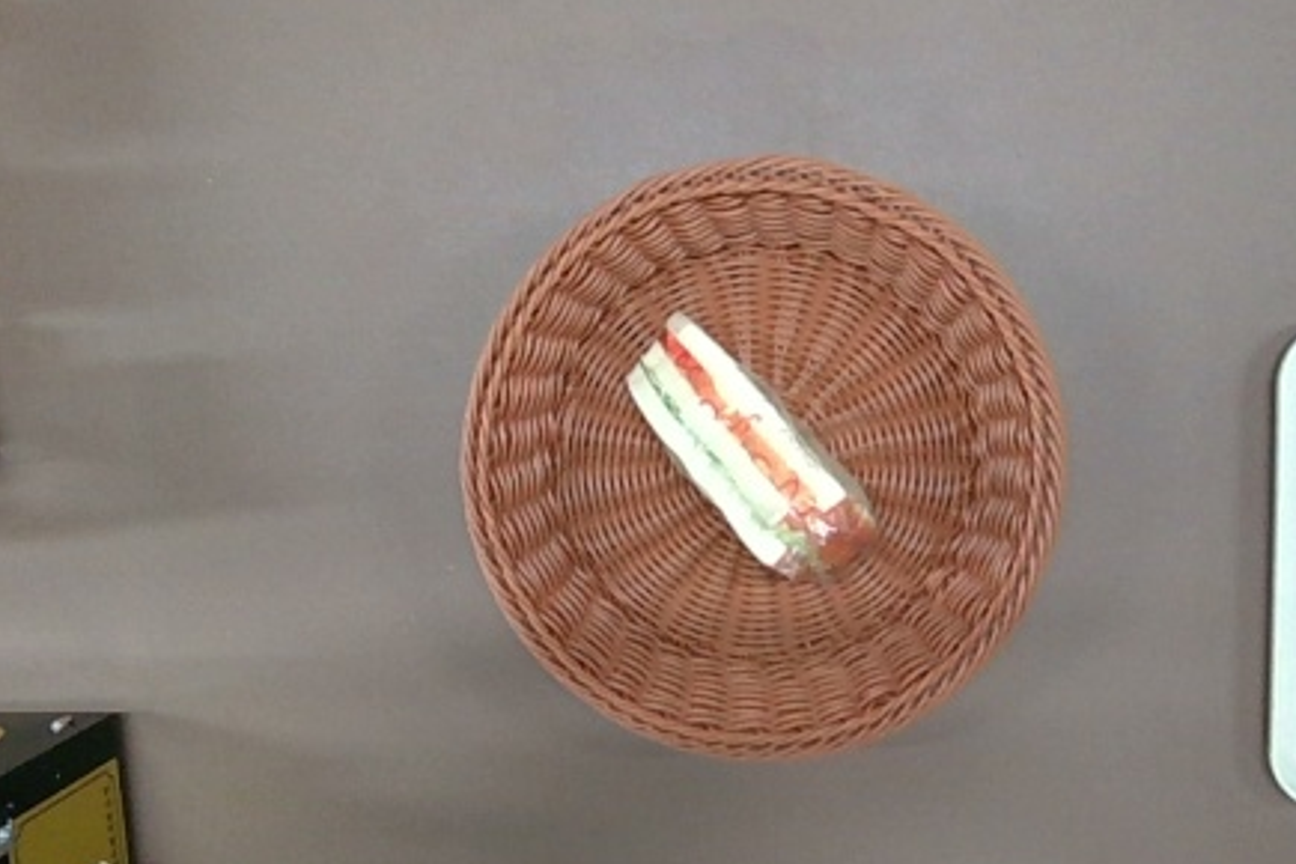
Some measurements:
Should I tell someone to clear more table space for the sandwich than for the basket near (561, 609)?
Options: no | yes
no
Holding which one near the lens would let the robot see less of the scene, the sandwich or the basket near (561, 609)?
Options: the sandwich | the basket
the basket
